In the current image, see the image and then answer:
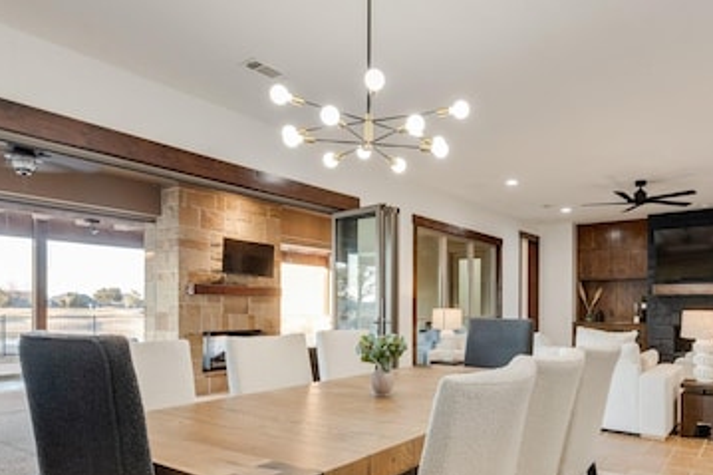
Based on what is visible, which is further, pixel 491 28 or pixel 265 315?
pixel 265 315

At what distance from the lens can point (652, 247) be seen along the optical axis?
805cm

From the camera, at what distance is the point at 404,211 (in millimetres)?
6265

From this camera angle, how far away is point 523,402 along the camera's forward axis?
4.25 feet

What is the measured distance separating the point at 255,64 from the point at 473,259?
18.4 ft

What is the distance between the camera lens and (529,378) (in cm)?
128

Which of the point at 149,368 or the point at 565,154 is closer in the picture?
the point at 149,368

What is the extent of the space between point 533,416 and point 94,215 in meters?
6.47

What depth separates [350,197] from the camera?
5.43 m

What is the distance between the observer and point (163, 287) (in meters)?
6.39

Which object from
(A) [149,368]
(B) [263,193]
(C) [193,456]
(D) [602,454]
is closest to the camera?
(C) [193,456]

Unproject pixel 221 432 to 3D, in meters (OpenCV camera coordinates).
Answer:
(-0.42, 0.63, 1.67)

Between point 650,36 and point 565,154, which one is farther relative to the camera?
point 565,154

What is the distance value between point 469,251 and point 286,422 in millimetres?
6881

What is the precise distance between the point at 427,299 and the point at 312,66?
4.91 metres

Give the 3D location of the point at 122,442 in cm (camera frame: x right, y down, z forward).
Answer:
(-52, 47, 120)

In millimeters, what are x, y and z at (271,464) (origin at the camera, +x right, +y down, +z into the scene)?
(-206, 567, 1272)

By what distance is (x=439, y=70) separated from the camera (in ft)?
11.3

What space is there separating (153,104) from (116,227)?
4.65m

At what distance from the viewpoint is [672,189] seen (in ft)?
21.1

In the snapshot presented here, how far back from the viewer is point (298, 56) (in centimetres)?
342

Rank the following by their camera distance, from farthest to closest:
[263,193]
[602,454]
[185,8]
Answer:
[263,193]
[602,454]
[185,8]

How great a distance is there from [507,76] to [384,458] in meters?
2.82
